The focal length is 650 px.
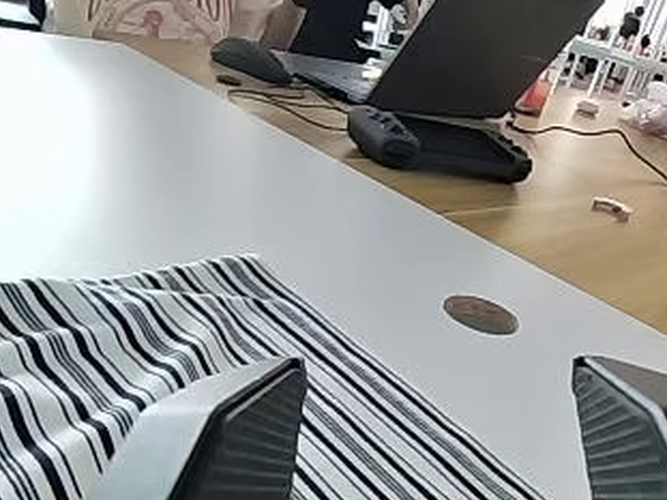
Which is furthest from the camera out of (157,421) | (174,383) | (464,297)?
(464,297)

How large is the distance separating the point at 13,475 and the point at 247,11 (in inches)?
43.53

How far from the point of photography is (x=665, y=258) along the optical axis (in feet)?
1.955

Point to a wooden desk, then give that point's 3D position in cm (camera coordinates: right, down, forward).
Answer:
(655, 239), at (34.0, -1.4, 65.3)

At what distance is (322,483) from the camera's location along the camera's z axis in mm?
248

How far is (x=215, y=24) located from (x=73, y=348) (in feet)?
3.212

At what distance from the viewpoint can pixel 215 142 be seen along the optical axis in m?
0.644

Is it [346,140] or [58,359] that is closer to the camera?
[58,359]

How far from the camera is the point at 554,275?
496mm

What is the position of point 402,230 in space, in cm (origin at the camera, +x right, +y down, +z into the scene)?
(5.5, -1.5, 52.1)

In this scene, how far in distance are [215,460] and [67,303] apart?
294 mm

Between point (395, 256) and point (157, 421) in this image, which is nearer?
point (157, 421)

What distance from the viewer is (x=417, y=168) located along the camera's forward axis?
702mm

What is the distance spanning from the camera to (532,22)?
882 mm

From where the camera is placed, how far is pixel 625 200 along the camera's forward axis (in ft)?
2.479

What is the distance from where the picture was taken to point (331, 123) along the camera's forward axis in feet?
2.592

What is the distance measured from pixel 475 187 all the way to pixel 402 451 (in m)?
0.462

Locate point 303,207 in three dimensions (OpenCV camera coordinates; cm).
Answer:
(-2.2, -3.2, 52.9)

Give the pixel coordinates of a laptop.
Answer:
(487, 18)
